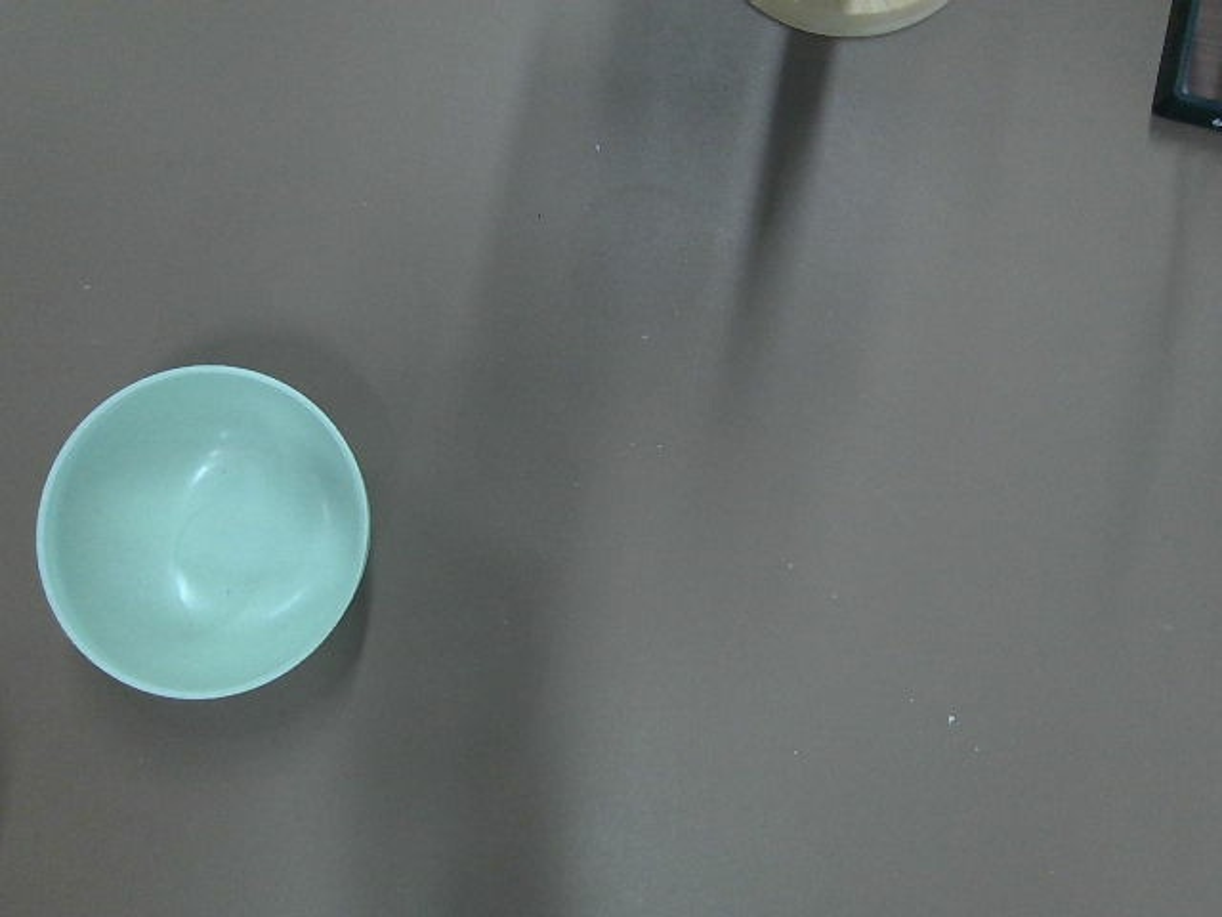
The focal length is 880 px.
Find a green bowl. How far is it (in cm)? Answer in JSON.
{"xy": [205, 507], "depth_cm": 40.7}
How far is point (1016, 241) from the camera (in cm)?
42.4
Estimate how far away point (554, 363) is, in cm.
41.9
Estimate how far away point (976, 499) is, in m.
0.413
